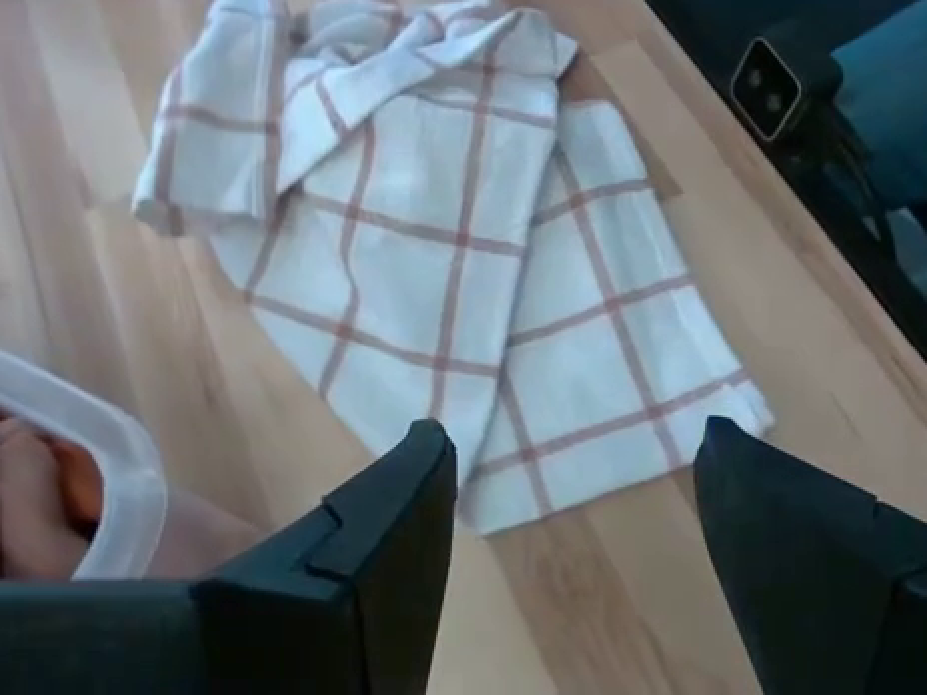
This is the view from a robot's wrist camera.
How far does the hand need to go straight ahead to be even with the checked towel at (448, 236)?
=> The checked towel at (448, 236) is 25.7 cm ahead.
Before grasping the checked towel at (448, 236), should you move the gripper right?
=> No.
